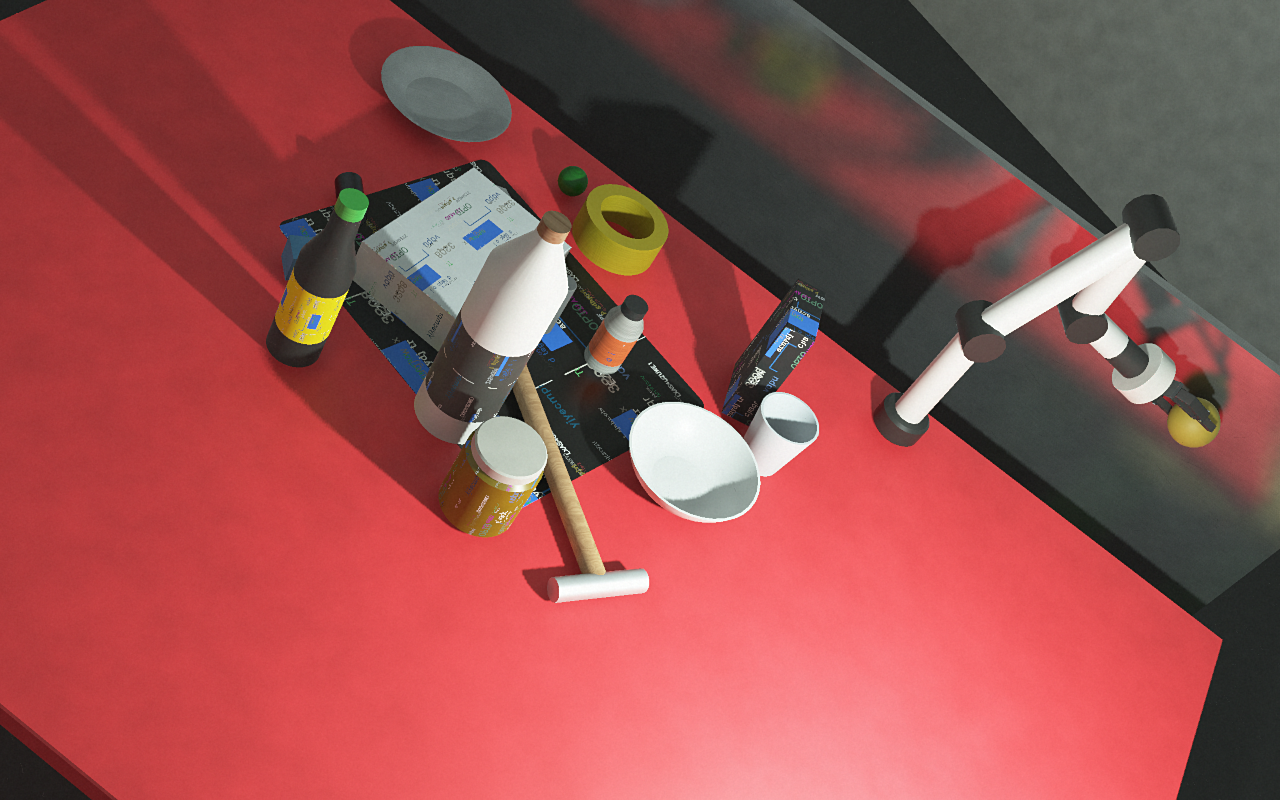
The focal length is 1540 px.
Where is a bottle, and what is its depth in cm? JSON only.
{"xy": [495, 331], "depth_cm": 155.5}
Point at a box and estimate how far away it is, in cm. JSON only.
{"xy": [774, 351], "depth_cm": 181.2}
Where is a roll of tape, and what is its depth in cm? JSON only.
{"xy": [613, 243], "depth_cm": 193.9}
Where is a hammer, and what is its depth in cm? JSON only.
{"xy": [573, 517], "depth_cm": 166.1}
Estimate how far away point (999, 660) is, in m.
1.84
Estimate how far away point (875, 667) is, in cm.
174.6
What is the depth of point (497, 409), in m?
1.67
